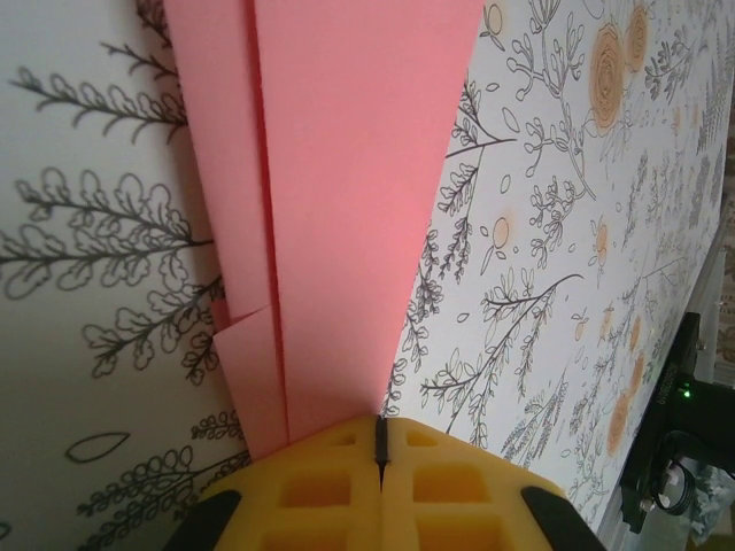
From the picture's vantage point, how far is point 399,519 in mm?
57

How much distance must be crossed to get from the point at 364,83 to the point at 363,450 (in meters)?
0.06

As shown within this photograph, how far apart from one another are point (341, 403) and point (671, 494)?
37.8 centimetres

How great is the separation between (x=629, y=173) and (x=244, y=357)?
0.703ft

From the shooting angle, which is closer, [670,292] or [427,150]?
[427,150]

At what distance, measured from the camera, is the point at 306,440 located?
8.0 centimetres

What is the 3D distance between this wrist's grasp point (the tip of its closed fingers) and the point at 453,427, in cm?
3.8

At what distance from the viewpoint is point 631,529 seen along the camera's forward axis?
33.7 cm

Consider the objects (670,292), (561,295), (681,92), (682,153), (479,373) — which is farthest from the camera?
(670,292)

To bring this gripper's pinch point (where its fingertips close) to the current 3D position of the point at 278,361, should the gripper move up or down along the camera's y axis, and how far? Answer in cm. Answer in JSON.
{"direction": "up", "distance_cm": 2.0}

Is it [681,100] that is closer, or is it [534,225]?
[534,225]

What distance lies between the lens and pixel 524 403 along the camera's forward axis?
159 millimetres

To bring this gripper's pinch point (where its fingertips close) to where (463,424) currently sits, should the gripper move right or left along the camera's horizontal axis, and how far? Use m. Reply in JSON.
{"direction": "right", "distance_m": 0.025}

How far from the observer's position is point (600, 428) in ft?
0.80

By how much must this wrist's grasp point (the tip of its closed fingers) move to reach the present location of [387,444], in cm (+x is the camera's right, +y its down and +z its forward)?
(0.1, -0.5, -1.7)

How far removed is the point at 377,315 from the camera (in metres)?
0.09

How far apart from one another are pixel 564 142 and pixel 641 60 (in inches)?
3.67

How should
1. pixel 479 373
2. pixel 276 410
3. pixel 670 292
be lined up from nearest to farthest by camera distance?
pixel 276 410
pixel 479 373
pixel 670 292

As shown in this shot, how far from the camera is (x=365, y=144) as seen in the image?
0.07 meters

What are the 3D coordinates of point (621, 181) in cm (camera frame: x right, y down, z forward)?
(11.7, -4.4, 20.7)

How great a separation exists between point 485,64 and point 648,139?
167 mm

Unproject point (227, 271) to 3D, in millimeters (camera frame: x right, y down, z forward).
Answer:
(-21, -1, 66)

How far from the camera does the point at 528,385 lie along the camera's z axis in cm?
15.9

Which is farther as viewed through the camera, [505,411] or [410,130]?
[505,411]

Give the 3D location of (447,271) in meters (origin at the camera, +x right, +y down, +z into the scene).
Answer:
(0.019, -0.001, 0.111)

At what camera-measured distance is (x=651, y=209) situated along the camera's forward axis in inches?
10.14

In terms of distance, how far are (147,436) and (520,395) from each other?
12.7cm
